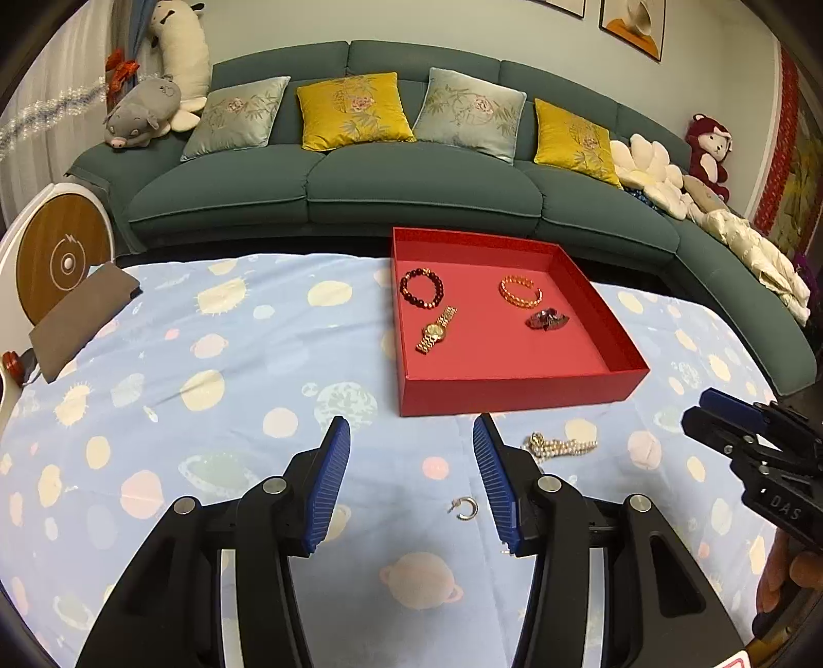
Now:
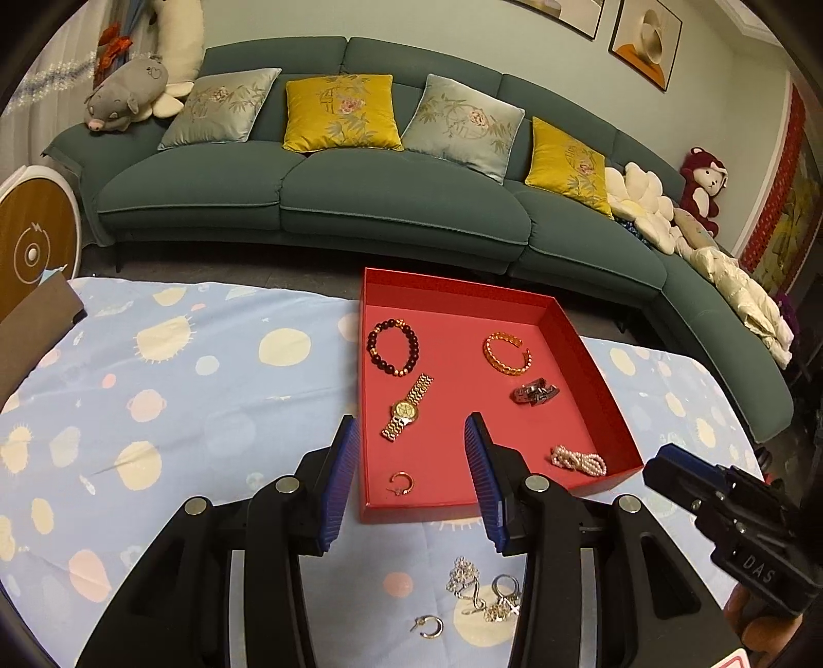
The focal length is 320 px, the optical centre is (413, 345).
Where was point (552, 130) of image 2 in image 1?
[554, 109]
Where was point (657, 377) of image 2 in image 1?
[666, 317]
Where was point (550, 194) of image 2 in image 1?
[558, 170]
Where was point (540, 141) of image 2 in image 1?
[544, 120]
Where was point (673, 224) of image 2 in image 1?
[683, 191]
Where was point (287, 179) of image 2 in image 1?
[311, 174]
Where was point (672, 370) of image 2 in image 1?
[682, 312]
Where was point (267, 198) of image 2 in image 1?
[295, 193]
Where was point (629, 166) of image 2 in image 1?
[634, 137]
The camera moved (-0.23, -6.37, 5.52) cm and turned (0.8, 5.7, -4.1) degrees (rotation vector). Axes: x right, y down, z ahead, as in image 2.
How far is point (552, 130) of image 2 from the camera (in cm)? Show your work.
Same point in image 1: (554, 109)
Lens distortion: too large to triangulate
Estimated depth ≈ 106.3 cm
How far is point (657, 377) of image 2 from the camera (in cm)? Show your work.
Same point in image 1: (666, 317)
Lens distortion: too large to triangulate
Estimated depth ≈ 39.8 cm
